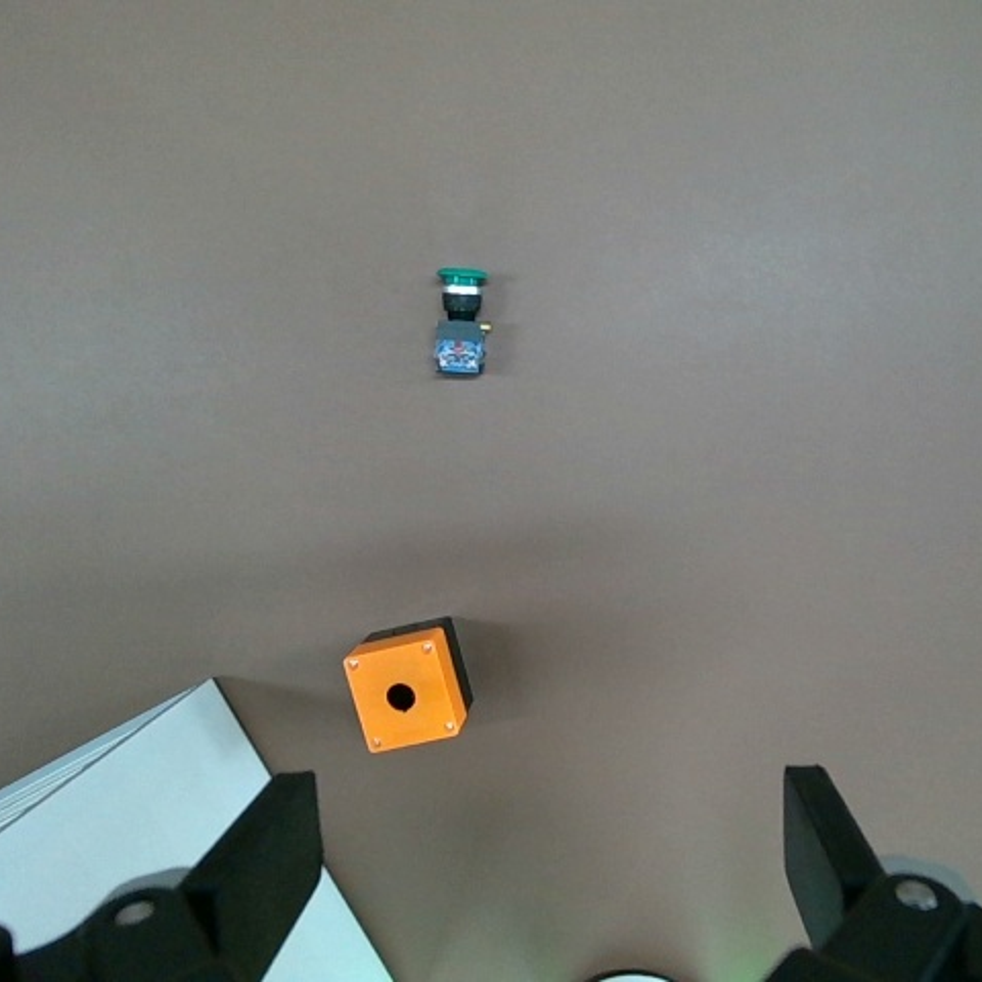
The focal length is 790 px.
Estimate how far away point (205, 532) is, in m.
0.645
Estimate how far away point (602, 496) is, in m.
0.630
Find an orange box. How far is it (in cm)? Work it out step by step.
Location: (406, 674)
Edges: (395, 629), (423, 740)
Span in the image = √((423 - 395)² + (740 - 629)²) = 114 px
Actual span ≈ 8.8 cm
Depth = focal length × actual span / span in the image = 790 × 8.8 / 114 = 61.0 cm
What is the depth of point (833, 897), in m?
0.116
